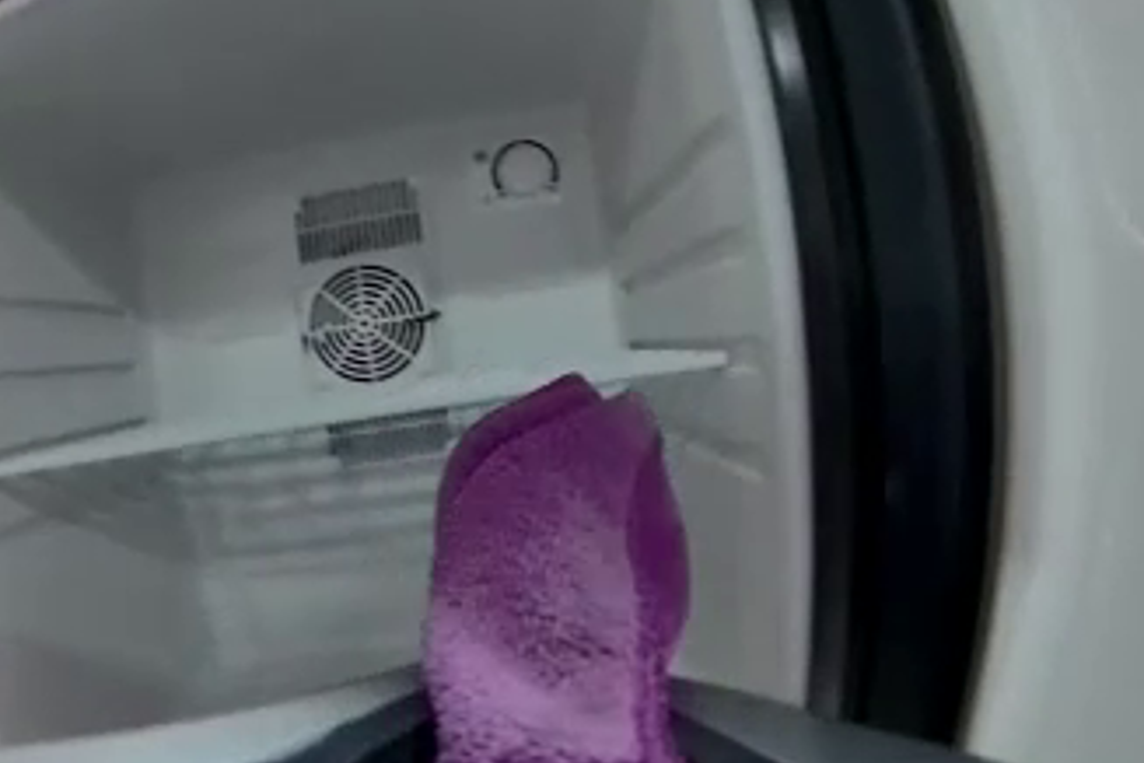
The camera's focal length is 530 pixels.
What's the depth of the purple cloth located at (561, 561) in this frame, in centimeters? 9.3 cm
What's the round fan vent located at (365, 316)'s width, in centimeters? 7.9 cm
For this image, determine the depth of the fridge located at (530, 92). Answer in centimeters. 30.8 cm
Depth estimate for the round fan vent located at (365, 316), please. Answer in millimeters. 336 mm
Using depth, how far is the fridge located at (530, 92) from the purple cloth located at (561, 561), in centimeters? 31.8 cm
